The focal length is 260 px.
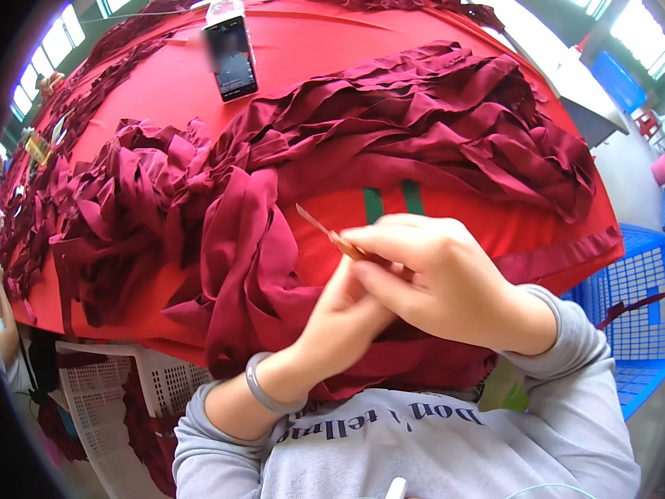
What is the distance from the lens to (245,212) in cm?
24.5

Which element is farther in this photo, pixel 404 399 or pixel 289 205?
pixel 289 205

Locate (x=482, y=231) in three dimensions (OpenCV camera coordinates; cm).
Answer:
(19.1, -2.4, 28.6)

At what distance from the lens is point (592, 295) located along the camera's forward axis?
2.838ft

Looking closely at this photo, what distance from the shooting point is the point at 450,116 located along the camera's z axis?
1.109 ft

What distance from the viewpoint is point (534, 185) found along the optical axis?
0.943ft

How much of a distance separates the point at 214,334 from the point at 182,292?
0.265 ft

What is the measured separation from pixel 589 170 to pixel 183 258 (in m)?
0.64

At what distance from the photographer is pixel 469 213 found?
290mm

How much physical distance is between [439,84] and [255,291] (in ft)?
1.36

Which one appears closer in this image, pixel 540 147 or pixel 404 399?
pixel 404 399

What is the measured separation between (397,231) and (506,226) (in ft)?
0.78

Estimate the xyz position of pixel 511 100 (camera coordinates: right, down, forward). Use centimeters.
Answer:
(33.7, -30.4, 34.7)

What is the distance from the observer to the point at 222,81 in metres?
0.35

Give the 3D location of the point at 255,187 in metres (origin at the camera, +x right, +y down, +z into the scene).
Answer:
(-0.081, -0.064, 0.252)

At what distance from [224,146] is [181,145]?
0.07 m

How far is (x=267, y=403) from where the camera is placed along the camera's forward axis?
7.88 inches

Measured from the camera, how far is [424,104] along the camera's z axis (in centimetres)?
29.9

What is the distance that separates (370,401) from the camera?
25.2cm

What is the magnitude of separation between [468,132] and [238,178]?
337 millimetres
